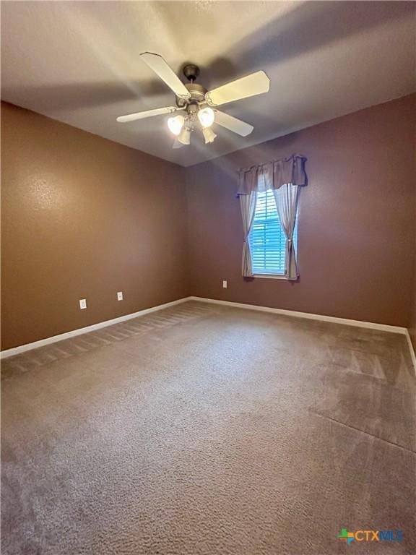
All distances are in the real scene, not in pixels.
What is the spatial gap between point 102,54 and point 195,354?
266 cm

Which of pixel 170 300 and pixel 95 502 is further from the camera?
pixel 170 300

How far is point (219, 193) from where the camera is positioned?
13.2 ft

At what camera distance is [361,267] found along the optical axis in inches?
113

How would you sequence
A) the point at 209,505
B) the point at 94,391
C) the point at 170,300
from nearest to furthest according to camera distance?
the point at 209,505 → the point at 94,391 → the point at 170,300

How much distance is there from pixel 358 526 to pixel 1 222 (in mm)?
3464

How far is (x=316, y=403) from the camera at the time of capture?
1.58 meters

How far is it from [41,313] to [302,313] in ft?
11.2

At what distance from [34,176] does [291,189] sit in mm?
3167

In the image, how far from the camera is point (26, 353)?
8.38 feet

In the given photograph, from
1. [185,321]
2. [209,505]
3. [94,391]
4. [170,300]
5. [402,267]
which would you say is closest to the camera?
[209,505]

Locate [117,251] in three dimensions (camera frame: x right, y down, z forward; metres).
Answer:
(-1.35, -0.38, 3.44)

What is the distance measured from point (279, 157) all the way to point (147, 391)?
133 inches

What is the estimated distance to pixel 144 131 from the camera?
299 centimetres

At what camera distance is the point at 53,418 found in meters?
1.53

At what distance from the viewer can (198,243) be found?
14.6 feet

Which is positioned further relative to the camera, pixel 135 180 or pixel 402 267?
pixel 135 180

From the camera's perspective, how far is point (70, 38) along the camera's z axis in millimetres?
1665

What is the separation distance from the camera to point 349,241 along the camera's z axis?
292 centimetres

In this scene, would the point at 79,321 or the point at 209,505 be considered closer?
the point at 209,505

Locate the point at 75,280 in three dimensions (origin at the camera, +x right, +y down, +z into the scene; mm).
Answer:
(-1727, 42, 3018)

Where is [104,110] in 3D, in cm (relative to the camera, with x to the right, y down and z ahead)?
(-113, -183, 253)

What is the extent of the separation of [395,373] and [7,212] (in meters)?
3.96
